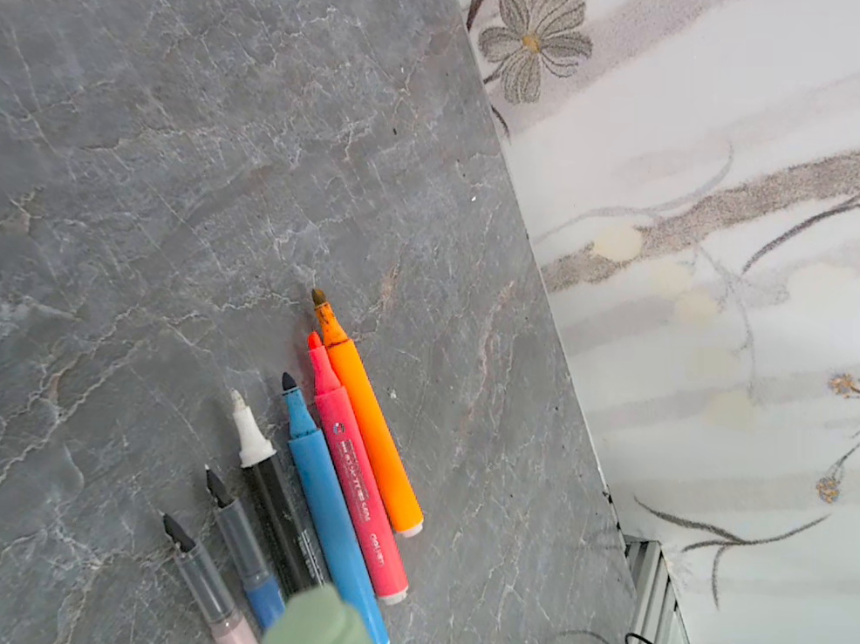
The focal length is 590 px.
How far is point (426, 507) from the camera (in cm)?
32.2
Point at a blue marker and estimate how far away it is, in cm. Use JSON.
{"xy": [311, 456], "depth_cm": 24.4}
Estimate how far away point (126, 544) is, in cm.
18.8
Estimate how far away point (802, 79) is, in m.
0.476
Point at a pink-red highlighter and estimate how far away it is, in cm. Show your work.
Position in the image: (381, 553)
Edges: (310, 335), (396, 602)
Apparent size = √((396 − 310)² + (602 − 335)²) = 281 px
Actual size ≈ 12.1 cm
Depth = focal length × actual size / apparent size = 590 × 12.1 / 281 = 25.4 cm
